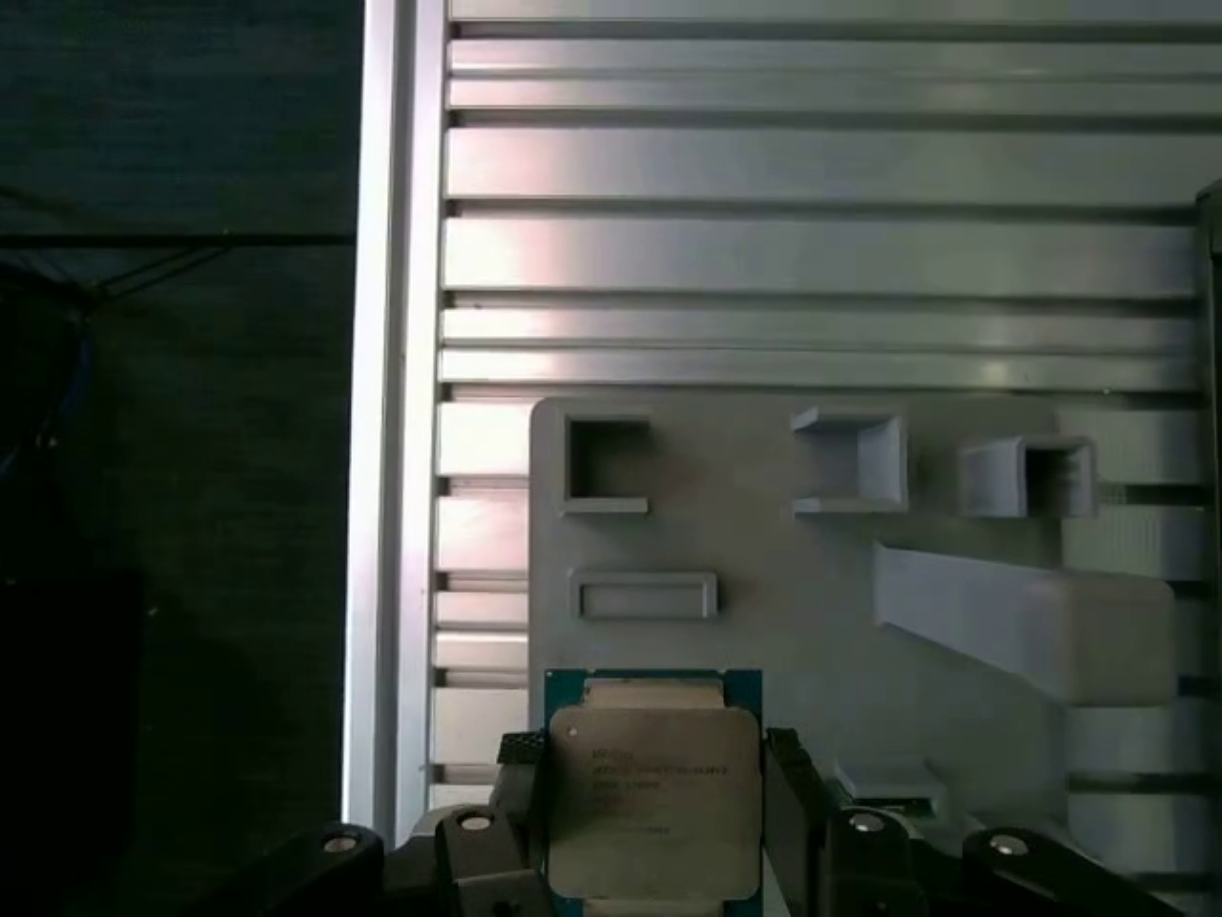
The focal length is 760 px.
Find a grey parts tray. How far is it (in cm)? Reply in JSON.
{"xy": [715, 530], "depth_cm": 31.0}
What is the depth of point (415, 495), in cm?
32.0
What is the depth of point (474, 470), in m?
0.32
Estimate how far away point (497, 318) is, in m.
0.32
